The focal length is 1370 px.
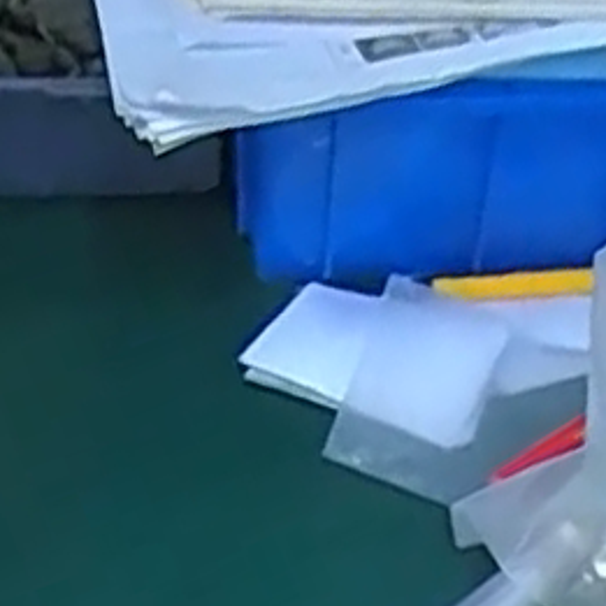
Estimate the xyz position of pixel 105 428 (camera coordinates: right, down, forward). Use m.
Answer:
(-0.062, 0.040, 0.443)

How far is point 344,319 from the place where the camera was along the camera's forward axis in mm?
466

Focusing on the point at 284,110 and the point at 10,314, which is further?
the point at 10,314

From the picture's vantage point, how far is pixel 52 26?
512mm

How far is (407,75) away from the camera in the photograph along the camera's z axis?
41.9cm

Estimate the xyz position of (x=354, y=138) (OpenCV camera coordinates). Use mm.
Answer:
(16, -52, 432)

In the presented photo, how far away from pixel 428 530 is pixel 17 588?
117mm

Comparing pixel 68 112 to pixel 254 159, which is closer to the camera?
pixel 254 159

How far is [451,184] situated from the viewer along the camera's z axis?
0.468 meters

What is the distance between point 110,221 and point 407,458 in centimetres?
16.3

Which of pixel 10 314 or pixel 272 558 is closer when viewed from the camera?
pixel 272 558

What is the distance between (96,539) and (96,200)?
0.524ft

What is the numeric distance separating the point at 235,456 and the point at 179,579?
0.048 meters

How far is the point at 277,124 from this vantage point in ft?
1.381

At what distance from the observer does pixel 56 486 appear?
1.383ft

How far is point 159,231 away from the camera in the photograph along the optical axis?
0.522 meters

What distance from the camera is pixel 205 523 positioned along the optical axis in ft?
1.356

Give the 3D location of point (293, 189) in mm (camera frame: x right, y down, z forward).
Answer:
(-3, -37, 451)

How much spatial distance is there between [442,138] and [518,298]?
73mm

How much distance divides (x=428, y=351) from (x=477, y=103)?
0.270ft

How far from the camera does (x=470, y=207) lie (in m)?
0.475
